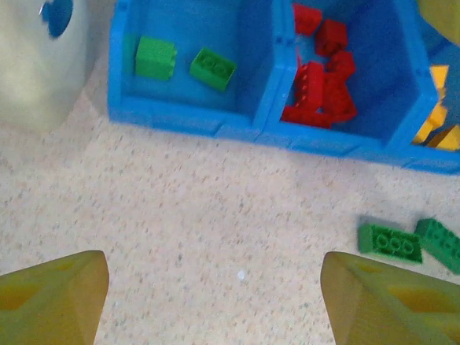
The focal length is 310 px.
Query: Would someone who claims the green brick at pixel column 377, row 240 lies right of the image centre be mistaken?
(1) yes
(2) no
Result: (2) no
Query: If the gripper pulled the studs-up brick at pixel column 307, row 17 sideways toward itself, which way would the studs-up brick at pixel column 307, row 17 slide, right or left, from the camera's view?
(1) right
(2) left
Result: (2) left
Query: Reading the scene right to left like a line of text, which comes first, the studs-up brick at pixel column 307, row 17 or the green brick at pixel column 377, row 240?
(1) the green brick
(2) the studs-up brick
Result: (1) the green brick
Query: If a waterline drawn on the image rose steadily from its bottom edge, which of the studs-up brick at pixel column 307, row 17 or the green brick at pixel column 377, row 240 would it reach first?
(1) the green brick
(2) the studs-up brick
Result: (1) the green brick
